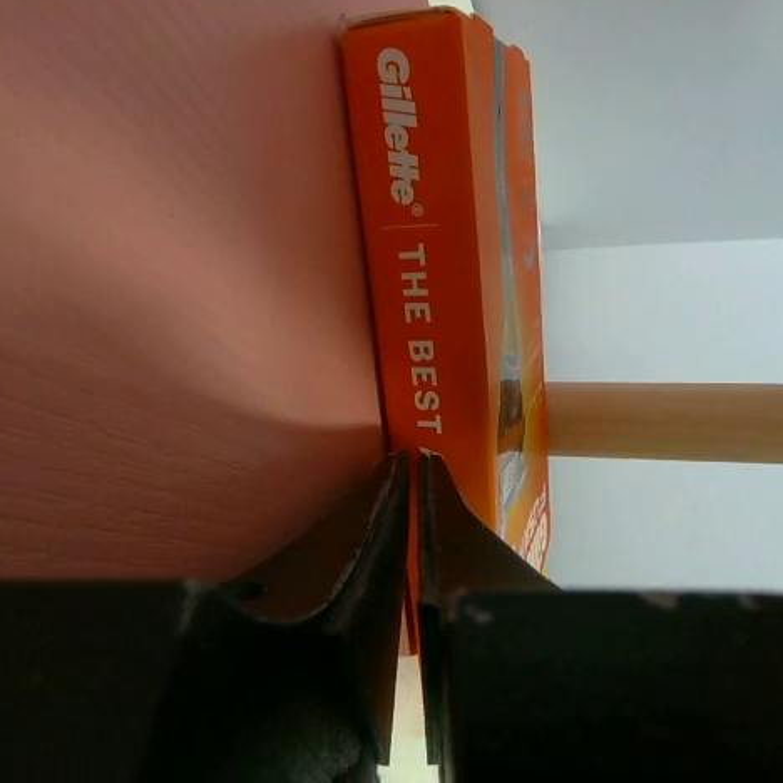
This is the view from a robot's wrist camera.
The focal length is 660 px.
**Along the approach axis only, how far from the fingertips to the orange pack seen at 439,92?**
44 mm

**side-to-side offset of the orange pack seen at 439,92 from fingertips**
5 mm right

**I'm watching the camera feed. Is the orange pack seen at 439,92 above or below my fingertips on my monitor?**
above

